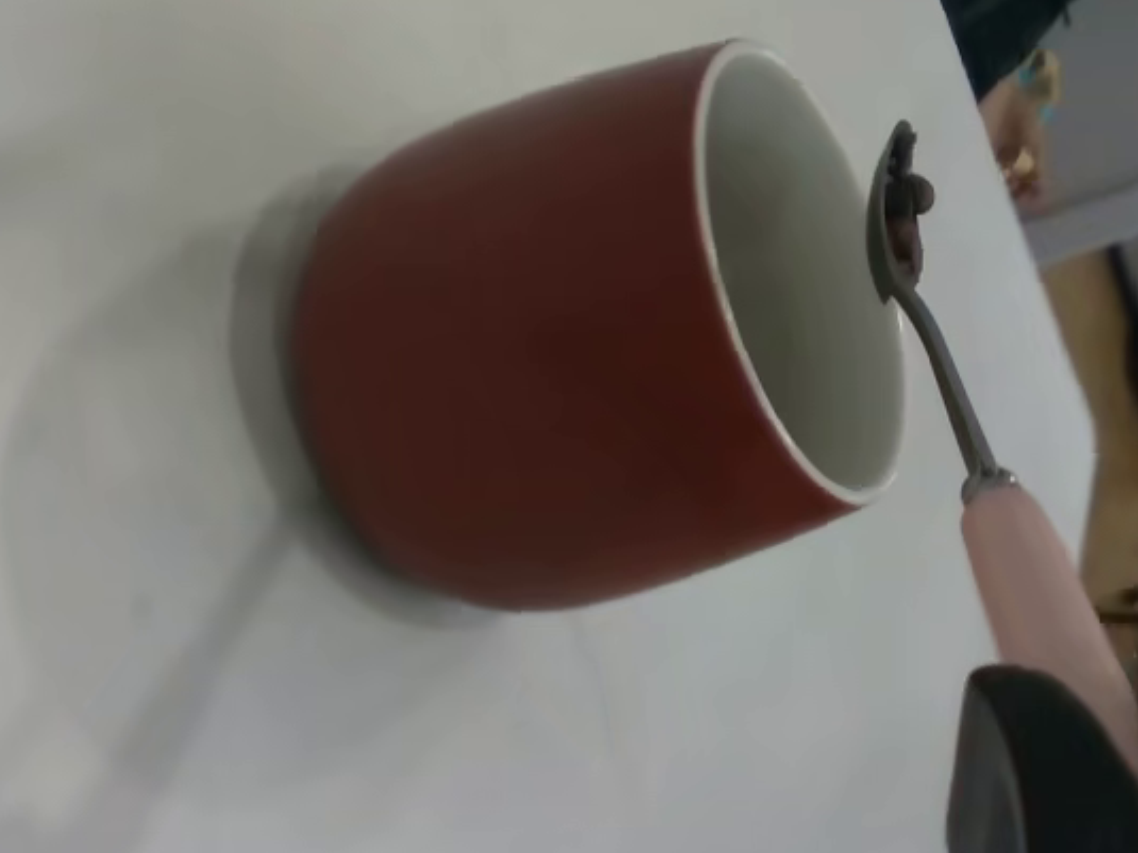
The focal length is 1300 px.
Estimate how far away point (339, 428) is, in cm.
22.4
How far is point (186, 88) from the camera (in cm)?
23.1
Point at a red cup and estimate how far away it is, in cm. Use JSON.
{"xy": [596, 341], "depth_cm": 19.4}
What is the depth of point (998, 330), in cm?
66.8
